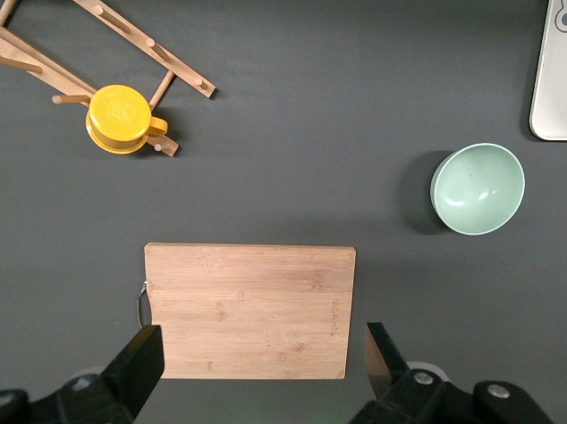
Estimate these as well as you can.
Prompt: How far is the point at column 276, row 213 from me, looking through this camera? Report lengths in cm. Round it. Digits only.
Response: 55

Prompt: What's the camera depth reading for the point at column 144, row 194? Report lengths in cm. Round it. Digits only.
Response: 53

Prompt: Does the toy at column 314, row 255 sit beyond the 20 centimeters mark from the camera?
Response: No toy in view.

